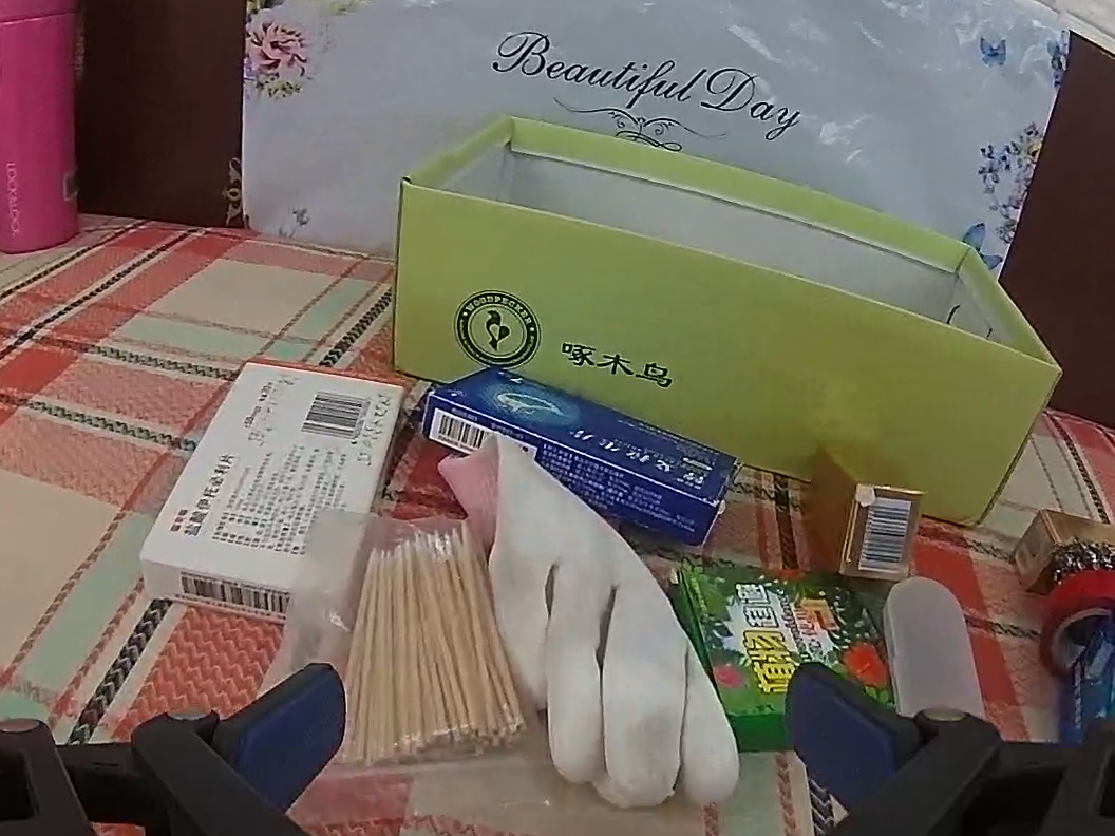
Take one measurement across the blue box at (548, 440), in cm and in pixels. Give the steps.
Real span ~ 11.2 cm
Opposite edges: (427, 393), (722, 507)
Span in the image = sqrt((722 - 427)**2 + (507 - 393)**2) = 316 px
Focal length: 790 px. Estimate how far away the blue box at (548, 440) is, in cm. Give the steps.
Depth = focal length * real span / span in the image = 790 * 11.2 / 316 = 28.0 cm
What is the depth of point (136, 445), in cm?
27.1
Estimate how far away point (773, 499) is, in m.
0.318
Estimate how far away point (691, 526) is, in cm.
26.3
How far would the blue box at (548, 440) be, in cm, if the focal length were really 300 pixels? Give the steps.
Depth = focal length * real span / span in the image = 300 * 11.2 / 316 = 10.6 cm
